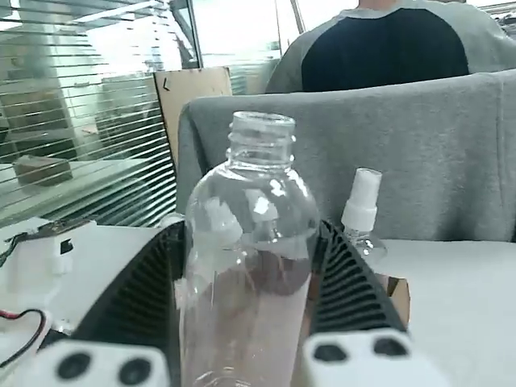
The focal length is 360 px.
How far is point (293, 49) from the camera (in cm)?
69.4
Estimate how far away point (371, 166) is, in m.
0.419
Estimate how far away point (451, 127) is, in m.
0.381
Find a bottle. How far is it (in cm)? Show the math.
Position in the image: (359, 214)
Edge pixels: (341, 220), (375, 218)
Size in the image = √((375 − 341)² + (220 − 218)²) = 34 px
True size ≈ 2.4 cm
Distance from the camera = focal length × true size ÷ size in the image = 360 × 2.4 ÷ 34 = 25.4 cm
